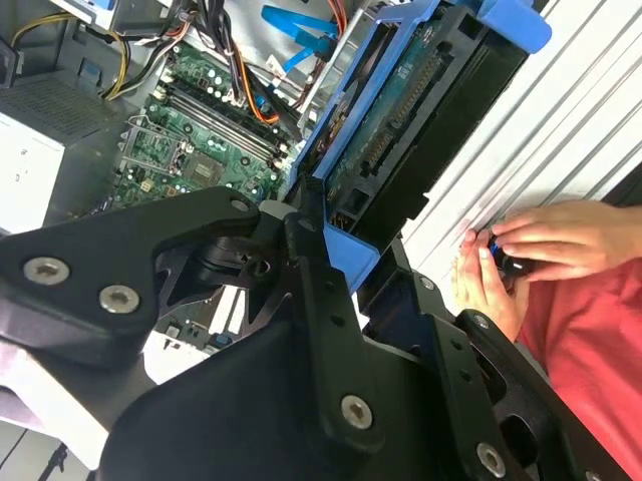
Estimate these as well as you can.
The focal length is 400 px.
**Question:** Depth to the spot at pixel (393, 211), please. Measure in centimeters. Use a full sentence.
**Answer:** Relative to the camera, the spot at pixel (393, 211) sits at a depth of 12.6 centimeters.

**Question:** Depth to the spot at pixel (461, 314), please. Measure in centimeters. Use a full sentence.
**Answer:** Relative to the camera, the spot at pixel (461, 314) sits at a depth of 11.9 centimeters.

**Question:** Depth to the spot at pixel (399, 201), please. Measure in centimeters. Use a full sentence.
**Answer:** Relative to the camera, the spot at pixel (399, 201) sits at a depth of 12.5 centimeters.

**Question:** Depth to the spot at pixel (214, 388), please. Measure in centimeters. Use a full sentence.
**Answer:** Relative to the camera, the spot at pixel (214, 388) sits at a depth of 6.5 centimeters.

